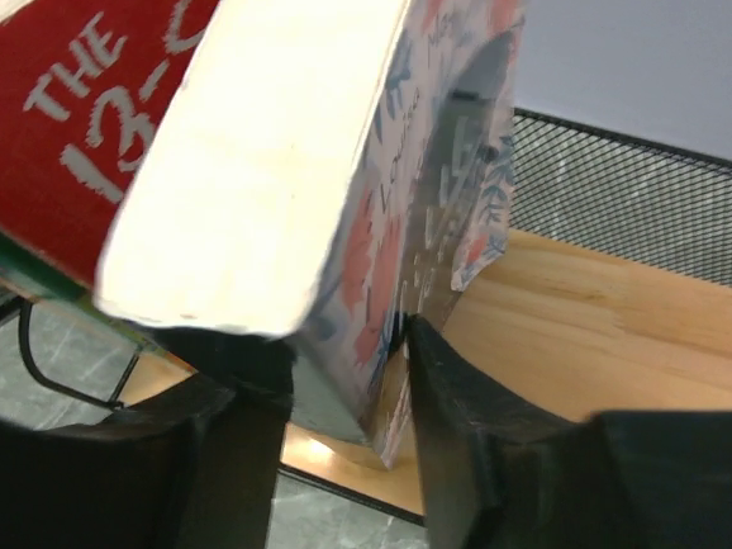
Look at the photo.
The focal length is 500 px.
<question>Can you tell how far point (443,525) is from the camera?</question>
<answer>The estimated depth of point (443,525) from the camera is 0.077 metres.</answer>
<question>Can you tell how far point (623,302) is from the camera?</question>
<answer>The estimated depth of point (623,302) from the camera is 0.249 metres.</answer>
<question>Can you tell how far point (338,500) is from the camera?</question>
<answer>The estimated depth of point (338,500) from the camera is 0.372 metres.</answer>
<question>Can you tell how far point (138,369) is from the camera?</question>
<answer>The estimated depth of point (138,369) from the camera is 0.250 metres.</answer>
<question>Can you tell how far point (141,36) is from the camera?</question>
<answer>The estimated depth of point (141,36) from the camera is 0.078 metres.</answer>
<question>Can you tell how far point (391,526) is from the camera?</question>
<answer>The estimated depth of point (391,526) from the camera is 0.364 metres.</answer>
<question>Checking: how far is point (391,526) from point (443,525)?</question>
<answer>A string stretched from point (391,526) to point (443,525) would measure 0.321 metres.</answer>
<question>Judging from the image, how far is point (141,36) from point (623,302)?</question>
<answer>The straight-line distance between point (141,36) and point (623,302) is 0.244 metres.</answer>
